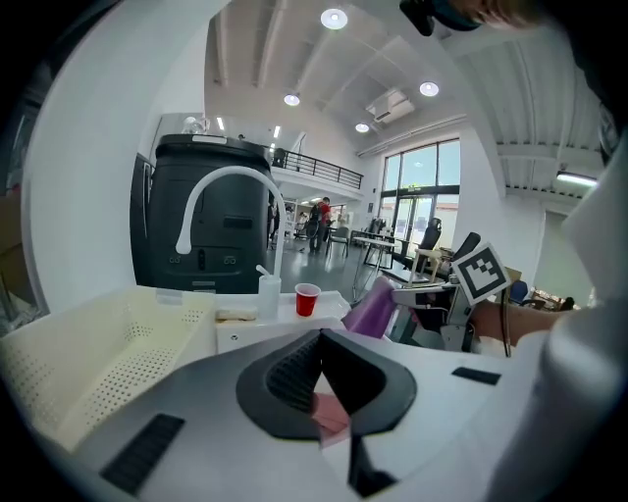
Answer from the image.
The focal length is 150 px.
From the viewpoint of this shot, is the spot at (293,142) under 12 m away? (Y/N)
Y

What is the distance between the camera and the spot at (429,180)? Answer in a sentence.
The range from the camera to the spot at (429,180) is 3.89 m.

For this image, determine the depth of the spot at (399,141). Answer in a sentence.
The camera sees the spot at (399,141) at a depth of 4.32 m.

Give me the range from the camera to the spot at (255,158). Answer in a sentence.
Judging by eye, the spot at (255,158) is 0.52 m from the camera.

